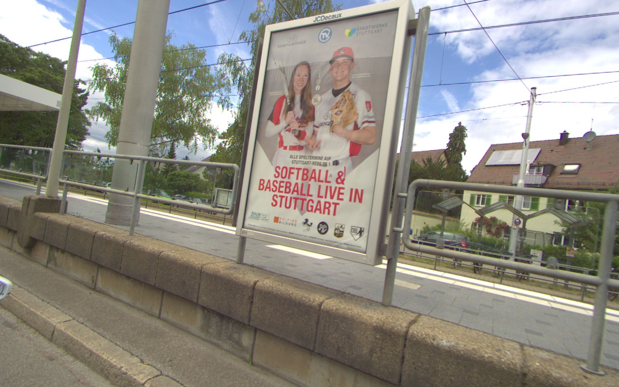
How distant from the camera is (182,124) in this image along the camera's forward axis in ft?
90.7

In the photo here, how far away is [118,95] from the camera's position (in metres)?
24.3

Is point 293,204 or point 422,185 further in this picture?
point 293,204

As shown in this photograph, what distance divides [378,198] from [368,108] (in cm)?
65

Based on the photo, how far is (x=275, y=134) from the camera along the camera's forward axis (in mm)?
2774

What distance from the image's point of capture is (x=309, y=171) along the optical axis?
2567 millimetres

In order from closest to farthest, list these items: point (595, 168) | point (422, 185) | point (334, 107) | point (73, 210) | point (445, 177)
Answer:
1. point (422, 185)
2. point (334, 107)
3. point (73, 210)
4. point (595, 168)
5. point (445, 177)

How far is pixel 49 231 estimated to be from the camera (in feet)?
13.6

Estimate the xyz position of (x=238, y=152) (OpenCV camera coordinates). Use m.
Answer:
(-4.15, -2.73, 18.16)

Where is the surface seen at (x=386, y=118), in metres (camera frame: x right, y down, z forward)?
(0.54, -0.57, 2.28)

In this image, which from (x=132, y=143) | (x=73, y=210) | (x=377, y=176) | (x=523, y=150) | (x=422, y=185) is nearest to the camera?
(x=422, y=185)

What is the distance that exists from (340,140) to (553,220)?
32.8m

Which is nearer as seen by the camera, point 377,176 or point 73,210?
point 377,176

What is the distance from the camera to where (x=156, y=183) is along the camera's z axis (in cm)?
2356

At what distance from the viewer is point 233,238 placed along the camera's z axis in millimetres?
4716

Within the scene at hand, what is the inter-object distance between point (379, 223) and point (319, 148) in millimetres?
746

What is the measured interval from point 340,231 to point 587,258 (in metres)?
23.4

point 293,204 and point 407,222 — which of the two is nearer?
point 407,222

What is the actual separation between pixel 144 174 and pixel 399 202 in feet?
9.76

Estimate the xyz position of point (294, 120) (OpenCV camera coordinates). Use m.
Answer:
(-0.14, -0.66, 2.67)

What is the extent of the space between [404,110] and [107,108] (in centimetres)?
3004

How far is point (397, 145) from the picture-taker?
88.5 inches

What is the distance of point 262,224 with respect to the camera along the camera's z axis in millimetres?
2736
